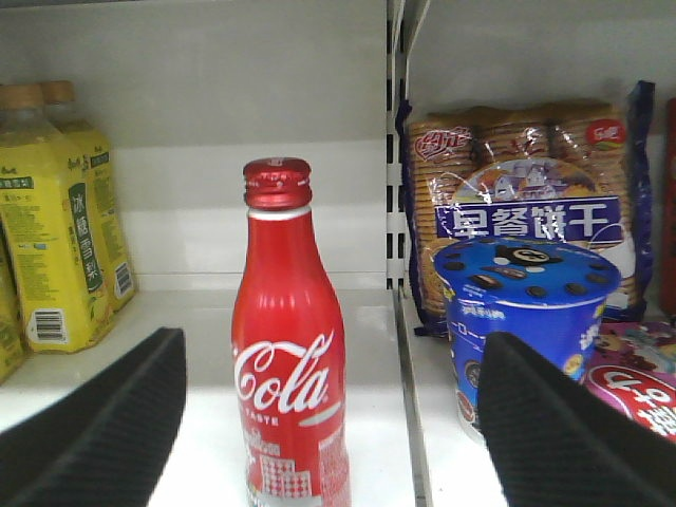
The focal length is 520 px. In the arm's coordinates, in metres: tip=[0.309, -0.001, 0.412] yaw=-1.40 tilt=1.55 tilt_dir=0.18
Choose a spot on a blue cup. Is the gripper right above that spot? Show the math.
Blue cup: pixel (522, 306)
Where the gripper would land: below the picture
Gap right in the picture: about 0.090 m
Gap up in the picture: about 0.127 m
Picture right, in the arm's axes = (cos(yaw), sin(yaw)) = (cos(-1.40), sin(-1.40)) = (0.170, -0.985)
Picture up, in the arm's axes = (-sin(yaw), cos(yaw)) = (0.985, 0.170)
Move = gap right * picture right + gap up * picture up = 0.090 * (0.170, -0.985) + 0.127 * (0.985, 0.170) = (0.140, -0.067) m
Target = tip + move = (0.309, -0.001) + (0.140, -0.067) = (0.449, -0.068) m
Distance to move = sqrt(0.140^2 + (-0.067)^2) = 0.155 m
Lined up (within 0.02 m)? 0.155 >= 0.02, so no
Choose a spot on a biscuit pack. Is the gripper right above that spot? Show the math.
Biscuit pack: pixel (522, 210)
Where the gripper would land: below the picture
Gap right in the picture: about 0.142 m
Gap up in the picture: about 0.280 m
Picture right, in the arm's axes = (cos(yaw), sin(yaw)) = (cos(-1.40), sin(-1.40)) = (0.170, -0.985)
Picture up, in the arm's axes = (-sin(yaw), cos(yaw)) = (0.985, 0.170)
Move = gap right * picture right + gap up * picture up = 0.142 * (0.170, -0.985) + 0.280 * (0.985, 0.170) = (0.300, -0.092) m
Target = tip + move = (0.309, -0.001) + (0.300, -0.092) = (0.609, -0.093) m
Distance to move = sqrt(0.300^2 + (-0.092)^2) = 0.314 m
Lined up (within 0.02 m)? 0.314 >= 0.02, so no
